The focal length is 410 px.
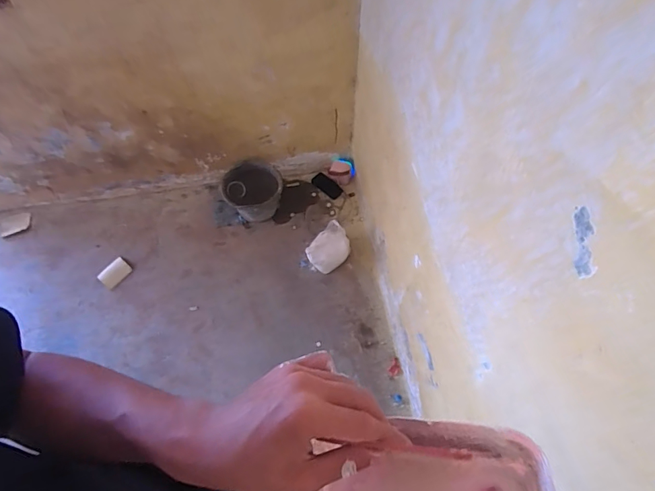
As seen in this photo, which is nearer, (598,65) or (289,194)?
(598,65)

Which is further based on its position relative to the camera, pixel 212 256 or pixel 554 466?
pixel 212 256

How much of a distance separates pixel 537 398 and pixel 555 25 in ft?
1.573

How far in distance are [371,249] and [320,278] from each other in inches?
9.79

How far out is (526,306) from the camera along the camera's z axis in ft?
1.939

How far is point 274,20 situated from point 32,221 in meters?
1.447

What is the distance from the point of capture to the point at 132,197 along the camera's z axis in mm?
2010

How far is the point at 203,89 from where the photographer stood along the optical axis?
1562 millimetres

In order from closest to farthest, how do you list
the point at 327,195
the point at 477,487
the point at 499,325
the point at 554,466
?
the point at 477,487 < the point at 554,466 < the point at 499,325 < the point at 327,195

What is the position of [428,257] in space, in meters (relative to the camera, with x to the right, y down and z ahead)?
(0.260, 0.032, 1.062)

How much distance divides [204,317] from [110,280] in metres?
0.455

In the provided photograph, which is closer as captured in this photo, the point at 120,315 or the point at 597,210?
the point at 597,210

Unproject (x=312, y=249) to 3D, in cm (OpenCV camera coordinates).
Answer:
(-6.1, 1.8, 170.9)

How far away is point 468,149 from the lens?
716 millimetres

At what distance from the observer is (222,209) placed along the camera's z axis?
1.915 m

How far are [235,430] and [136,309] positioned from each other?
1.620m

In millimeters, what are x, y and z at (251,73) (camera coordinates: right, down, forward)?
(-283, -639, 1543)

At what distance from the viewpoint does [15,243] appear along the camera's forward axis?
1.879 m

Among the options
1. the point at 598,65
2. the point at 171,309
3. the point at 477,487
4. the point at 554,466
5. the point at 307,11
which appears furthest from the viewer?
the point at 171,309

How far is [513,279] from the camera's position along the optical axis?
24.47 inches

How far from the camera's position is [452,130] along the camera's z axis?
0.757 meters

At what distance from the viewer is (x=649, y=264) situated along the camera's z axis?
370 millimetres

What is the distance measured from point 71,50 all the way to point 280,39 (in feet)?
2.212
